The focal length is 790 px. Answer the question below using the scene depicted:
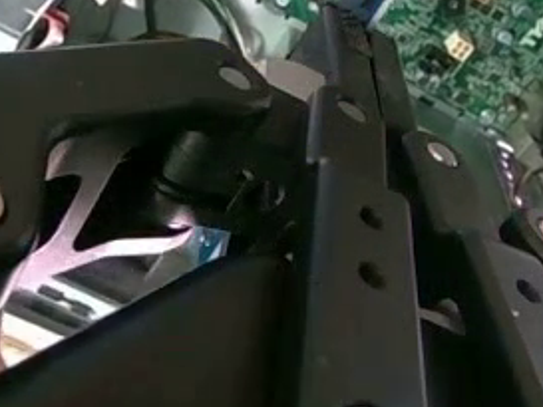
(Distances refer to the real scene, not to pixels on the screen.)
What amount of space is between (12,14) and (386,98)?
177 mm

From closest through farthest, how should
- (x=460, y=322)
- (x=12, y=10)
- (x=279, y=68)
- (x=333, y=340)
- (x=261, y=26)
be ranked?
(x=333, y=340) → (x=460, y=322) → (x=279, y=68) → (x=12, y=10) → (x=261, y=26)

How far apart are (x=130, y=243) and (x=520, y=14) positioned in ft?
1.098

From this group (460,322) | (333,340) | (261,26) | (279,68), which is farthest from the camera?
(261,26)

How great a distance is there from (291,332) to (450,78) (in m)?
0.364

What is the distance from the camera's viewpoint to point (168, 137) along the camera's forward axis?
109mm

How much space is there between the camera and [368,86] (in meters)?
0.136

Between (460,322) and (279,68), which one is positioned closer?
(460,322)

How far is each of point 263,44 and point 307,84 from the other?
0.977 ft

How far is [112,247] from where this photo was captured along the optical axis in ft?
0.357

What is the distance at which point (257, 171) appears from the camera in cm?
11.5

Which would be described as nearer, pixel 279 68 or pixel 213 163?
pixel 213 163

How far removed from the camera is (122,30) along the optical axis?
425 millimetres

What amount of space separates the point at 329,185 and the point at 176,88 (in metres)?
0.026

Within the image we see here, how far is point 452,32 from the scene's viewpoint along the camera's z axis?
1.324ft

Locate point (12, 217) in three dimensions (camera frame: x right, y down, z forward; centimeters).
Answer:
(-2.5, 0.1, 7.7)

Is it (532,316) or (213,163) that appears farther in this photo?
(213,163)

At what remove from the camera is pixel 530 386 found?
8.2cm

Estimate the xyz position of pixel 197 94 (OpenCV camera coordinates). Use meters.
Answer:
(-0.010, -0.015, 0.108)

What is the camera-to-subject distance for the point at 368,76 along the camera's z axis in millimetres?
141

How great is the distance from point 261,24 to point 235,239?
319 mm

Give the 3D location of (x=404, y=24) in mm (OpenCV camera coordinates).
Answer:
(70, -94, 403)

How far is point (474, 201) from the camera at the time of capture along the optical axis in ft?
0.393
